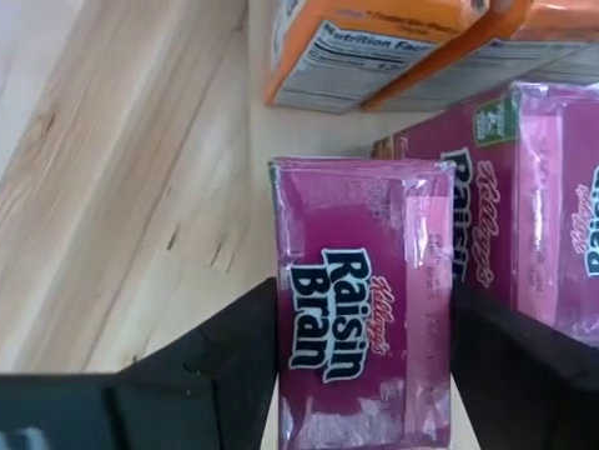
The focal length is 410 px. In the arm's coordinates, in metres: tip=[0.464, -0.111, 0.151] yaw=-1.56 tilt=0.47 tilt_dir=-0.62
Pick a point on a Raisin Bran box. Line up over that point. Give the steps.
Raisin Bran box: pixel (363, 208)
Where the gripper would land: (361, 295)
Gap right in the picture ≈ -0.006 m
Gap up in the picture ≈ 0.023 m
Picture right, in the arm's axes = (cos(yaw), sin(yaw)) = (cos(-1.56), sin(-1.56)) = (0.011, -1.000)
Picture up, in the arm's axes = (-sin(yaw), cos(yaw)) = (1.000, 0.011)
Move = gap right * picture right + gap up * picture up = -0.006 * (0.011, -1.000) + 0.023 * (1.000, 0.011) = (0.023, 0.006) m
Target = tip + move = (0.464, -0.111) + (0.023, 0.006) = (0.487, -0.105) m
Distance to move = sqrt(0.023^2 + 0.006^2) = 0.024 m
Lined up to begin with (within 0.02 m)? 0.024 >= 0.02, so no
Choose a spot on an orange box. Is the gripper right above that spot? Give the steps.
Orange box: pixel (347, 43)
Where the gripper would land: (361, 295)
Gap right in the picture ≈ 0.000 m
Gap up in the picture ≈ 0.073 m
Picture right, in the arm's axes = (cos(yaw), sin(yaw)) = (cos(-1.56), sin(-1.56)) = (0.011, -1.000)
Picture up, in the arm's axes = (-sin(yaw), cos(yaw)) = (1.000, 0.011)
Move = gap right * picture right + gap up * picture up = 0.000 * (0.011, -1.000) + 0.073 * (1.000, 0.011) = (0.073, 0.001) m
Target = tip + move = (0.464, -0.111) + (0.073, 0.001) = (0.537, -0.110) m
Distance to move = sqrt(0.073^2 + 0.001^2) = 0.073 m
Lined up (within 0.02 m)? 0.073 >= 0.02, so no
